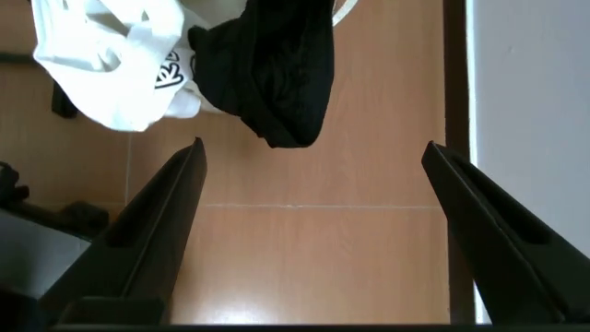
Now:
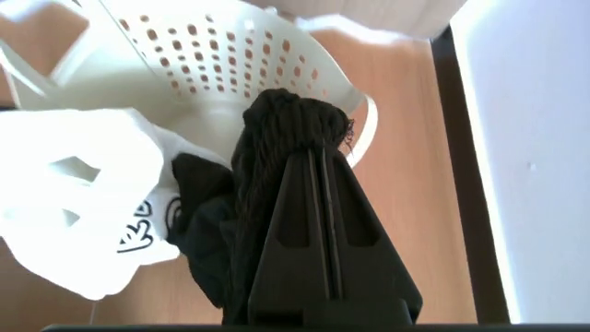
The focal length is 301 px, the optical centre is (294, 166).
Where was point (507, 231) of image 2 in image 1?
[482, 113]
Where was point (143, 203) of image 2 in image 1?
[171, 51]
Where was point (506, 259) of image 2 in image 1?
[478, 137]
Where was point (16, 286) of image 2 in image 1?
[60, 152]
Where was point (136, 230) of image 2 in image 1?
[169, 70]
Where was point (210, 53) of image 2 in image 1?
out of view
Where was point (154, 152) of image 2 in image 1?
[176, 9]
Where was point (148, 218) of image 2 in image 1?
[177, 62]
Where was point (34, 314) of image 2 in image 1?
[79, 174]
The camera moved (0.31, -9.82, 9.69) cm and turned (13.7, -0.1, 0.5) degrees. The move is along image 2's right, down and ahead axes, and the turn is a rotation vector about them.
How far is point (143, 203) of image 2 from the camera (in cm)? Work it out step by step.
In image 1: (171, 51)
Lens distortion: small
Without the rotation = (171, 51) rotated by (-13.7, 0.1, -0.5) degrees = (178, 129)
Parallax in y = 129 − 203 = -74 px
Pixels from centre = 129 − 166 = -37 px
Depth = (focal length × move down − pixels from centre × move ahead) ÷ parallax = (301 × (-9.82) − (-37) × 9.69) ÷ (-74) = (-2955.82 − (-358.53)) ÷ (-74) = -2597.29 ÷ (-74) = 35.1 cm
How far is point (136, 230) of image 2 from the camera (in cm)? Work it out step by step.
In image 1: (169, 70)
Lens distortion: small
Without the rotation = (169, 70) rotated by (-13.7, 0.1, -0.5) degrees = (175, 146)
Parallax in y = 146 − 230 = -84 px
Pixels from centre = 146 − 166 = -20 px
Depth = (focal length × move down − pixels from centre × move ahead) ÷ parallax = (301 × (-9.82) − (-20) × 9.69) ÷ (-84) = (-2955.82 − (-193.8)) ÷ (-84) = -2762.02 ÷ (-84) = 32.9 cm
